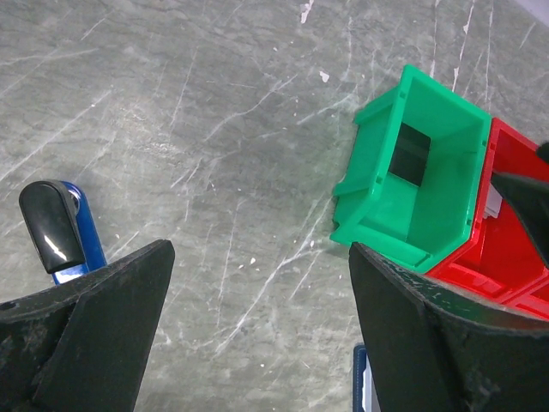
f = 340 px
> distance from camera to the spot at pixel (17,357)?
about 2.4 in
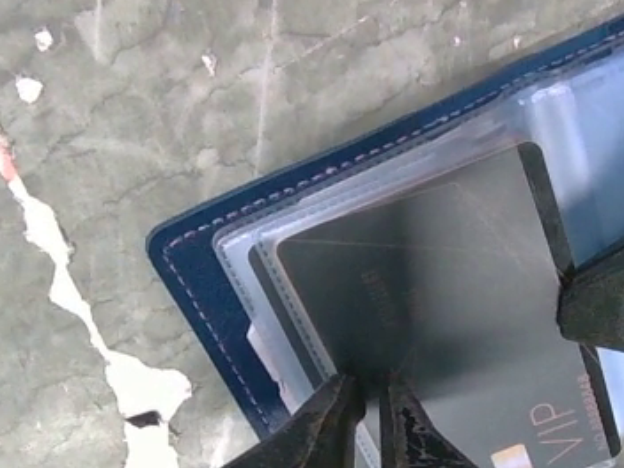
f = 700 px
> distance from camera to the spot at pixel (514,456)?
about 6.2 in
